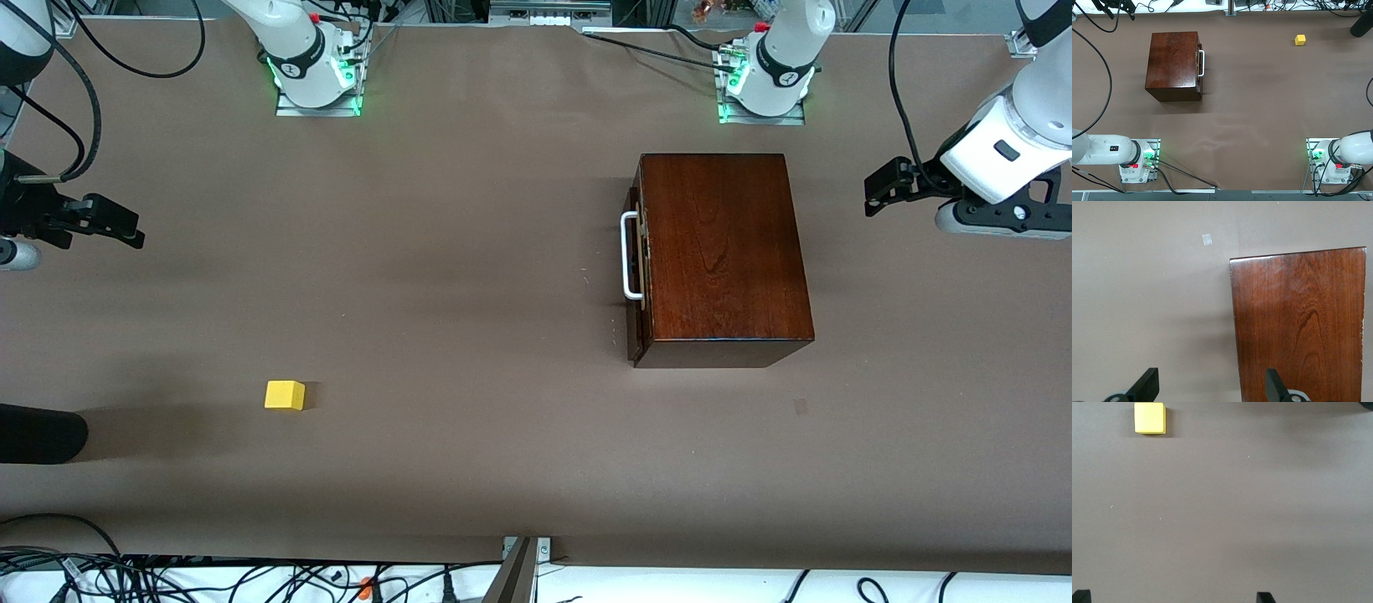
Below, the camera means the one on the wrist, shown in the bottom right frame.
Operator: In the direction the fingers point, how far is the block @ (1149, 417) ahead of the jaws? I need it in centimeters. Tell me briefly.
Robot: Approximately 33.6 centimetres.
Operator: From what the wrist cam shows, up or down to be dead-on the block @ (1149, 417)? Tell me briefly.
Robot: Move the hand up.
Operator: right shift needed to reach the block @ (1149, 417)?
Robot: No.
